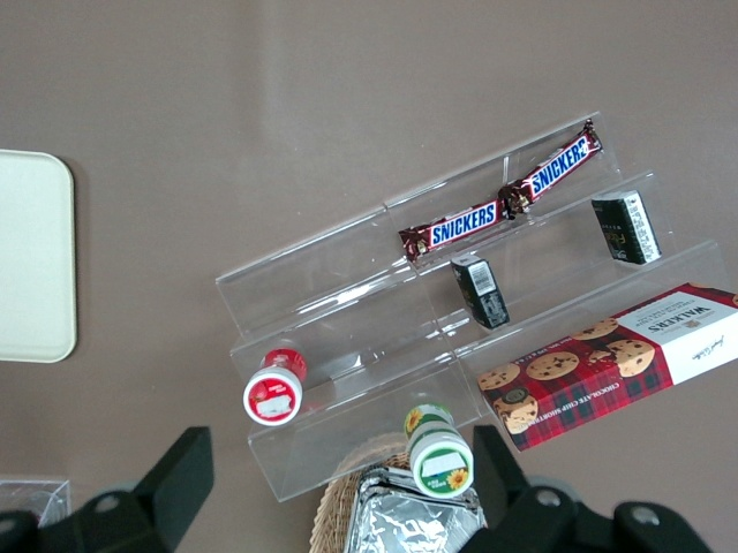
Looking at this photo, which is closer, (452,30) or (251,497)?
(452,30)

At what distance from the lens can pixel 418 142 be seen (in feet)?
1.868

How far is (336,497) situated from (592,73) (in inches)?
24.03

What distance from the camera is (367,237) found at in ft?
1.895

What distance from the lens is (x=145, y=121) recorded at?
0.550 m

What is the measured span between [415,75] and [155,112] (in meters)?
0.316

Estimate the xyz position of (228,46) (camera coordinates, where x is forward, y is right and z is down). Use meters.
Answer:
(0.545, -0.174, -0.269)

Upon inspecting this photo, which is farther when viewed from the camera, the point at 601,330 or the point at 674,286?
the point at 674,286

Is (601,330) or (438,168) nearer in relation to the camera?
(601,330)

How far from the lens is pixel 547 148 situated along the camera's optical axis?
0.577m

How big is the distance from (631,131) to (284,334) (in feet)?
1.668

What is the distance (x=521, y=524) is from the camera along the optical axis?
0.302ft

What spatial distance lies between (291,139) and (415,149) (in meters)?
0.154

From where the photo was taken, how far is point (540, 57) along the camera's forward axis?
56.5cm

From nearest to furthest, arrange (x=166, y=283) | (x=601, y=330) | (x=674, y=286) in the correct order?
(x=601, y=330)
(x=674, y=286)
(x=166, y=283)

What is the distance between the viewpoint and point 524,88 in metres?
0.569

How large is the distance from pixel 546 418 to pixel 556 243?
290 mm

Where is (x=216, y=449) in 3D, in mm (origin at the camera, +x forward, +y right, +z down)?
(603, -210, 232)

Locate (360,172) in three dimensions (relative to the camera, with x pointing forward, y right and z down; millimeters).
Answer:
(569, -20, -126)

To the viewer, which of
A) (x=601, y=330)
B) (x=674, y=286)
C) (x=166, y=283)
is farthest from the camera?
(x=166, y=283)

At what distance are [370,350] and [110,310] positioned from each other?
0.331m

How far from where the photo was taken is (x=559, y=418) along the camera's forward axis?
1.239 feet

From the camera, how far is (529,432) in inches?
14.86
